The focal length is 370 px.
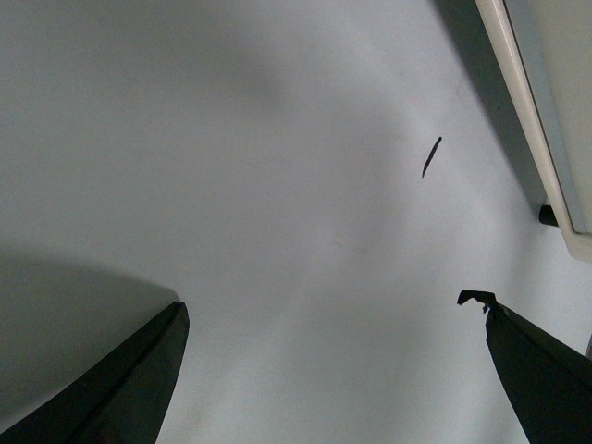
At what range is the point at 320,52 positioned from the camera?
11.4 cm

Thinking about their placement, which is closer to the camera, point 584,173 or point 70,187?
point 70,187

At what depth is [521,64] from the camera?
0.146m

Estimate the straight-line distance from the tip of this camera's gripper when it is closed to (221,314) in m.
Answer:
0.032

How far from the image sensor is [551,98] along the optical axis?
160 mm

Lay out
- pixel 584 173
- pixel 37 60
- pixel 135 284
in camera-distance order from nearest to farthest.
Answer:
pixel 37 60 < pixel 135 284 < pixel 584 173

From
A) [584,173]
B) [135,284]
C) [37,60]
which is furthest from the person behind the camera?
[584,173]

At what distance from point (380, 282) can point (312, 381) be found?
50 millimetres

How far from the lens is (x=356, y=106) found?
13.0 centimetres

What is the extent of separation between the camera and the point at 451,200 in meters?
0.188

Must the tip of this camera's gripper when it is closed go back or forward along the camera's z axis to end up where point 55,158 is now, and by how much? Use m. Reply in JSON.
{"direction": "back", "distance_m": 0.026}

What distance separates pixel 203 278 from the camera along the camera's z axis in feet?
0.338

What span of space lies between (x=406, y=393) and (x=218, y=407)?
11.9cm

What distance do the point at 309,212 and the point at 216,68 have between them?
0.173 ft

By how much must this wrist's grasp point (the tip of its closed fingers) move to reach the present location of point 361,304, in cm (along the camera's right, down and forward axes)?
(1.8, 1.1, 5.1)

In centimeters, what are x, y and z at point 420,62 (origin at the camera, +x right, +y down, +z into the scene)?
(5.0, -6.7, 14.8)

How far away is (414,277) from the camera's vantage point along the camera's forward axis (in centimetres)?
17.8

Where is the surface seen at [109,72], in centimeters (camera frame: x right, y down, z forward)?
(-4.0, -3.3, 7.9)

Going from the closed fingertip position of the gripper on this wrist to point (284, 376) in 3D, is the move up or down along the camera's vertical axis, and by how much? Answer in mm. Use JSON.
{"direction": "down", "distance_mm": 31}

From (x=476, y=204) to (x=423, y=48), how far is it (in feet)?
0.324

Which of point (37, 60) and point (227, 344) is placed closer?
point (37, 60)

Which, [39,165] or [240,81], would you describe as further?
[240,81]

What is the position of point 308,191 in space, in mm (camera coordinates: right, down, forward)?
(4, -12, 122)

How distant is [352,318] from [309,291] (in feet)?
0.100

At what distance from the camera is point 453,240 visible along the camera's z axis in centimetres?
19.8

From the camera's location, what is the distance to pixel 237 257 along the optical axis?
0.109 metres

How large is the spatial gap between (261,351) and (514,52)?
0.475 feet
